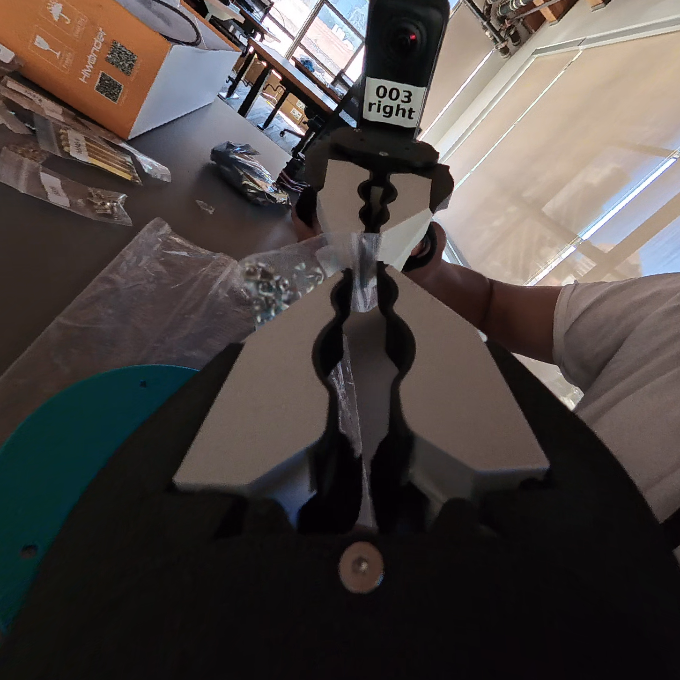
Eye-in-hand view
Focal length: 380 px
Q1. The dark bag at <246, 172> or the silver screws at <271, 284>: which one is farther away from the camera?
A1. the dark bag

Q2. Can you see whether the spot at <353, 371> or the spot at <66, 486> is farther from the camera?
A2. the spot at <353, 371>

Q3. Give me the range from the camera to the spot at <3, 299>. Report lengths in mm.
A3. 168 mm

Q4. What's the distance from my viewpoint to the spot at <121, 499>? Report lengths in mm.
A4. 67 mm

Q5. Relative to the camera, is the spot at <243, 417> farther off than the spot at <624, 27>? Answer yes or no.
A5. no

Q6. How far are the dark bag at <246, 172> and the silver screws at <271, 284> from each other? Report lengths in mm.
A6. 284 mm

